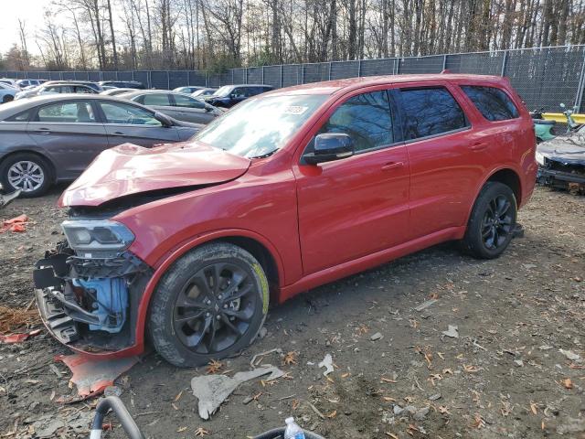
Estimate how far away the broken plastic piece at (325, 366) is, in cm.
301.2
